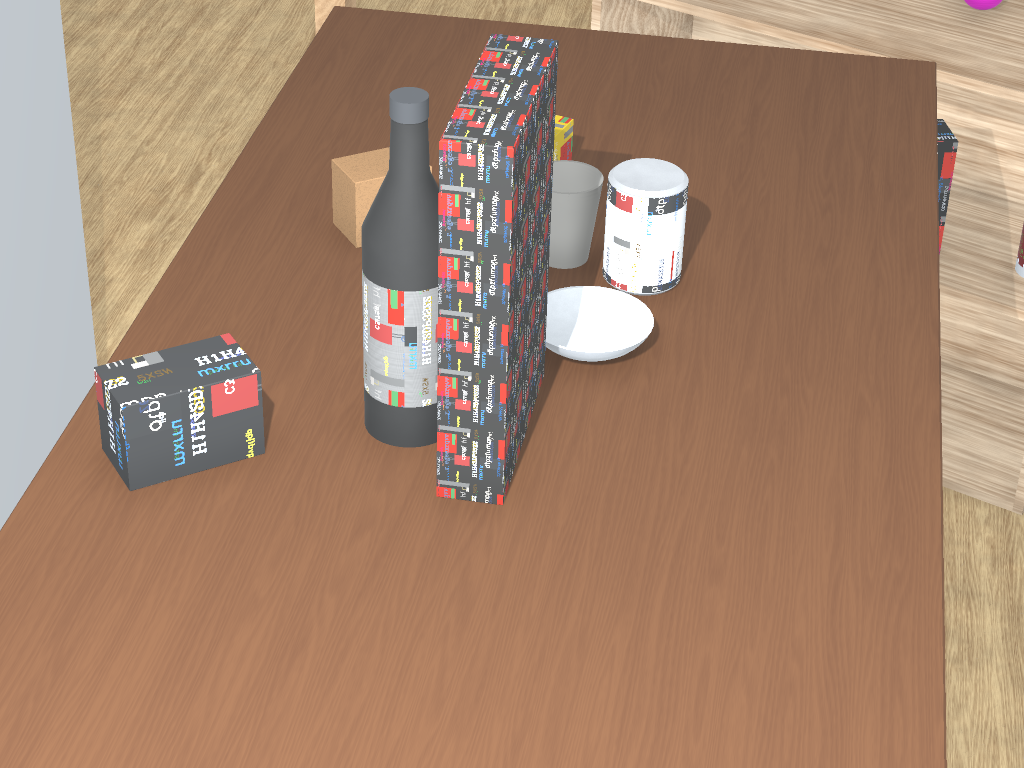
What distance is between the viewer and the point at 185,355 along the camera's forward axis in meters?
1.62

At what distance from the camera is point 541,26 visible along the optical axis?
2.40 m

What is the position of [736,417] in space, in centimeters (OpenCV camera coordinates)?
(19.2, 2.9, 170.7)

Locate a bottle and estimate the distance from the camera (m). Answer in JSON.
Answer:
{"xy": [402, 284], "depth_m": 1.571}

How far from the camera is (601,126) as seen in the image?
2.17m

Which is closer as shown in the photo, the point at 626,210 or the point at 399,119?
the point at 399,119

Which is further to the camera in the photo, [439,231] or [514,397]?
[514,397]

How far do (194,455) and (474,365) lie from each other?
0.25 m

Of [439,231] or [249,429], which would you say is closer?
[439,231]

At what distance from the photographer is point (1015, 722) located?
102.17 inches

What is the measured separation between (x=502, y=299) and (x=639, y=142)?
697 mm

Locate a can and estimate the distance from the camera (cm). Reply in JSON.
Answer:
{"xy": [645, 226], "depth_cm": 182.9}

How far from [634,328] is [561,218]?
5.59 inches

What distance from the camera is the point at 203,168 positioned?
3.83 metres

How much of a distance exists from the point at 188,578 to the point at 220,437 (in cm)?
14.8

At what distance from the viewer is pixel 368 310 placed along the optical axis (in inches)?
63.18

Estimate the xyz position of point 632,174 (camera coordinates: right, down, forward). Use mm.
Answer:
(111, -193, 1840)

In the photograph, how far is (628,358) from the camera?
1.78 meters

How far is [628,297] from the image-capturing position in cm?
181.9
